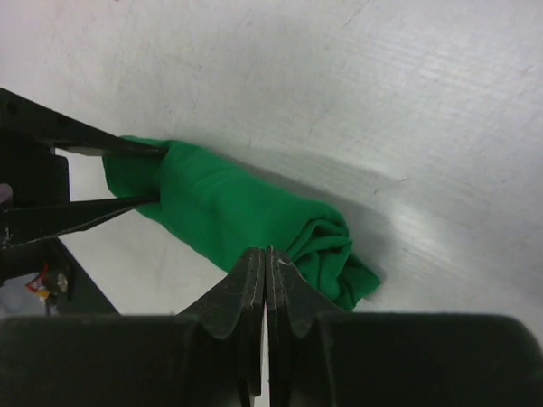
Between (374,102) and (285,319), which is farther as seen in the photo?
(374,102)

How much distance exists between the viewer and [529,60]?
6.13 inches

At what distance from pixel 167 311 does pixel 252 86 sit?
0.805ft

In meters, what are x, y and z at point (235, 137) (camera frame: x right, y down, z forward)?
(-0.028, -0.051, 0.274)

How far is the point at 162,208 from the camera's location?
0.901 ft

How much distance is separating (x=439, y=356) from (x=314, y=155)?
0.675 ft

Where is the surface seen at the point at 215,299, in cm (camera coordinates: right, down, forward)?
(-1.4, 2.3, 8.7)

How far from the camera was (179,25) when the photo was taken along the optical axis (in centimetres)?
29.7

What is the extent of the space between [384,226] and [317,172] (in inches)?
2.15

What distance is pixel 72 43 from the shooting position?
41.9cm

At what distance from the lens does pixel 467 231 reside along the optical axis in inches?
7.10

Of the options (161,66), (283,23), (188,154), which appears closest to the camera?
(283,23)

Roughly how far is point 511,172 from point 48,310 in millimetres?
687

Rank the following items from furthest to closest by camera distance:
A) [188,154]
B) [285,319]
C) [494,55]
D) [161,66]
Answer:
[161,66] → [188,154] → [494,55] → [285,319]

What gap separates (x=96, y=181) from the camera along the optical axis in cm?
42.9

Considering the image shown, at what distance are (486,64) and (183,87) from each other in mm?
226

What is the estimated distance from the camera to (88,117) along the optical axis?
0.42 meters

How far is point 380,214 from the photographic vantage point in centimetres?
20.8

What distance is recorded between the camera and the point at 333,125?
22.0 centimetres

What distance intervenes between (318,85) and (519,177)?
12.1cm

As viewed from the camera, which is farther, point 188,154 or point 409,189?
point 188,154

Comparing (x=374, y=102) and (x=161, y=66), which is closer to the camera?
(x=374, y=102)

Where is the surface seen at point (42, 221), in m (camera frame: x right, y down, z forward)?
(-0.136, 0.011, 0.207)
